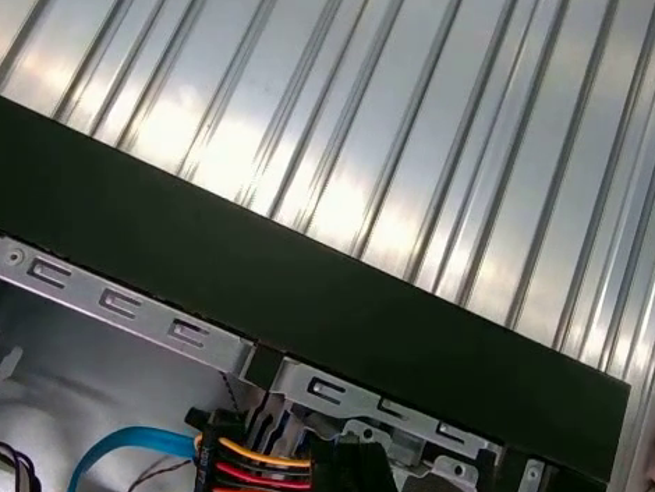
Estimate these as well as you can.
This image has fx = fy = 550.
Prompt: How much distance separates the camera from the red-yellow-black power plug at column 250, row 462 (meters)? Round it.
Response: Approximately 0.18 meters.

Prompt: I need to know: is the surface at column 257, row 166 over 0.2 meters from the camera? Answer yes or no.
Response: Yes

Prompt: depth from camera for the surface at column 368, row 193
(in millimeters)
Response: Estimated at 371 millimeters.

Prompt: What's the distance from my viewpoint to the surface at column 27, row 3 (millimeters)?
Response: 330 millimeters, roughly.

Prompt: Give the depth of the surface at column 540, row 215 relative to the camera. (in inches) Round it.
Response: It's roughly 16 inches from the lens.

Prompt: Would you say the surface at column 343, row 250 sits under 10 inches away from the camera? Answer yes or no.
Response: No

